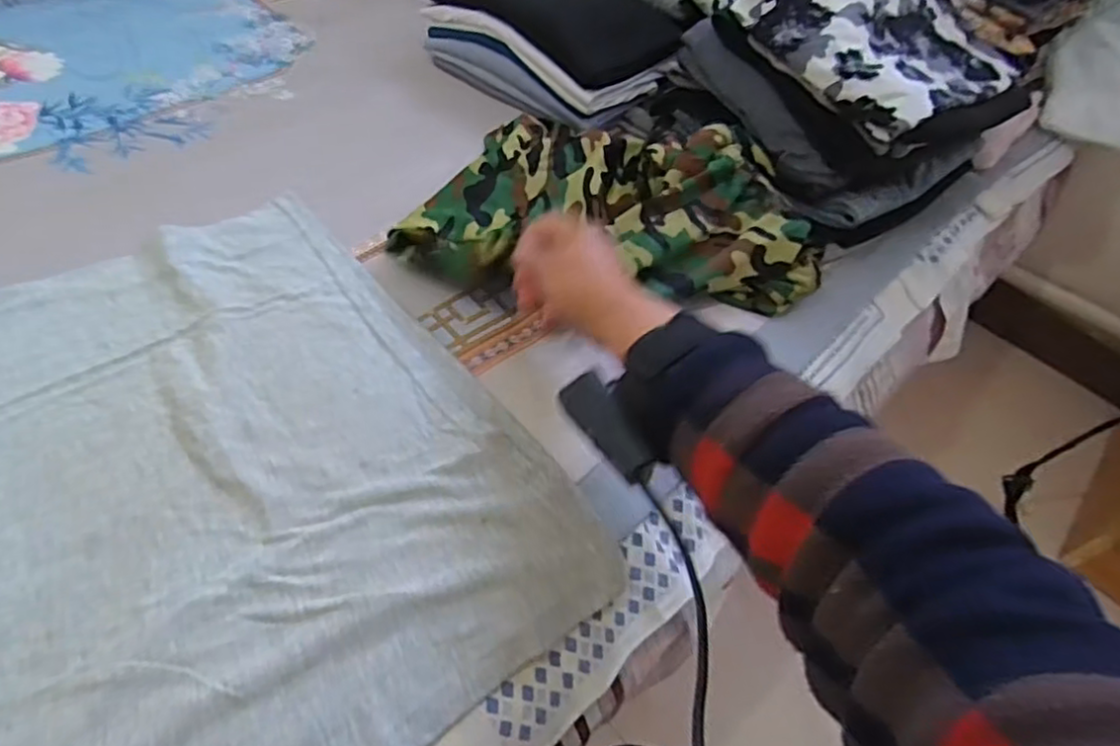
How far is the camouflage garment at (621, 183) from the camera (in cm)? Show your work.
Endpoints: (389, 230), (820, 265)
Physical size: about 41.0 cm
Size in pixels = sqrt((820 - 389)^2 + (265 - 230)^2) = 432 px
Focal length: about 670 px
Depth = focal length * physical size / size in pixels = 670 * 41.0 / 432 = 63.6 cm
